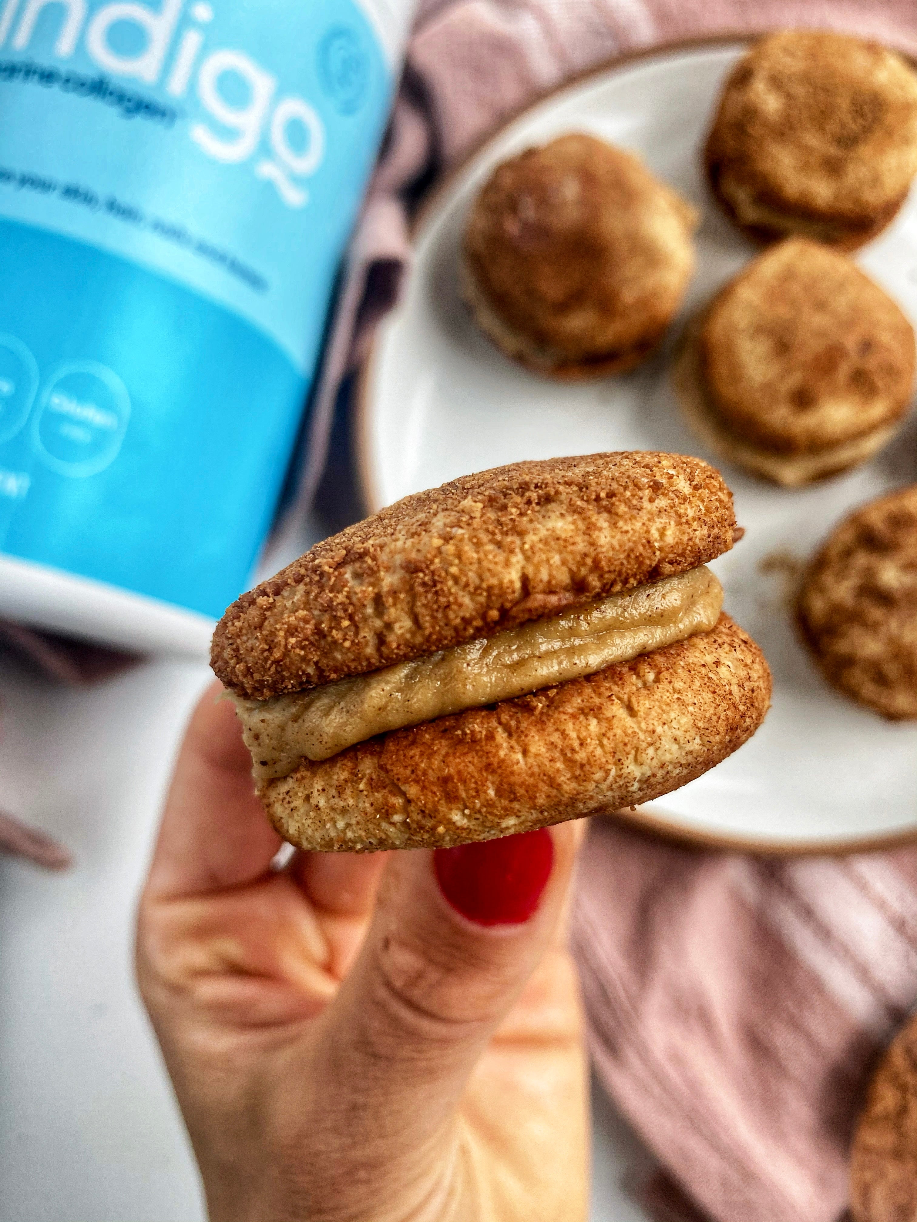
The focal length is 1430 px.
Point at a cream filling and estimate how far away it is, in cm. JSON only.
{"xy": [475, 671], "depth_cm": 17.1}
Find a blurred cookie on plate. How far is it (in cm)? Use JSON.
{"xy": [576, 257], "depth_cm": 30.3}
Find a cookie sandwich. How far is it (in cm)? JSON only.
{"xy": [495, 654], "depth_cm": 17.1}
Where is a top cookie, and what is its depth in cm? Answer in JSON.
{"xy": [472, 566], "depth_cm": 16.3}
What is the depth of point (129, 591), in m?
0.234
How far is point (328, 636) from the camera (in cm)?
16.7
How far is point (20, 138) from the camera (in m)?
0.231
